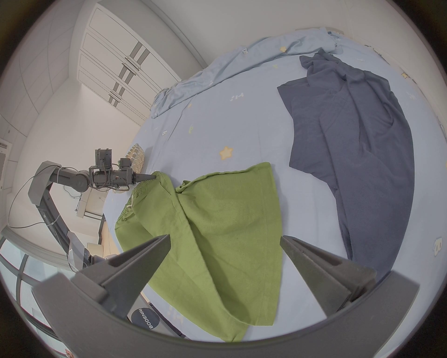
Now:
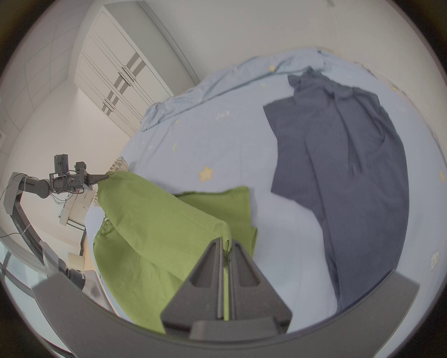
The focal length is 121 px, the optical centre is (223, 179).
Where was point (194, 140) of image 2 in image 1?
[210, 122]
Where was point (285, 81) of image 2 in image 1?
[297, 62]
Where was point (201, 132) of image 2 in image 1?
[217, 114]
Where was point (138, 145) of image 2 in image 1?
[151, 132]
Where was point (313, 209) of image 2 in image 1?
[327, 181]
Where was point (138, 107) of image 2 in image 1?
[145, 95]
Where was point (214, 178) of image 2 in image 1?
[234, 156]
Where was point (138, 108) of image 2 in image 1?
[145, 96]
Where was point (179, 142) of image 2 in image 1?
[195, 125]
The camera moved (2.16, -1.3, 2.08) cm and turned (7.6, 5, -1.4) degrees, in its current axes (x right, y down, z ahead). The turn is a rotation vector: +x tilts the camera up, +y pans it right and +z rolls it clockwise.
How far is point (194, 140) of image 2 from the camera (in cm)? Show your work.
Same point in image 1: (210, 122)
Lens distortion: small
Corrected for the turn = (210, 122) rotated by (-7.6, -5, 1.4) degrees = (201, 140)
Parallax in x = 201 - 194 = 7 px, too small to triangulate
Depth by eye ≈ 36.9 cm
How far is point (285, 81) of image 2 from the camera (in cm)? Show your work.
Same point in image 1: (297, 62)
Lens distortion: too large to triangulate
Depth by eye ≈ 35.8 cm
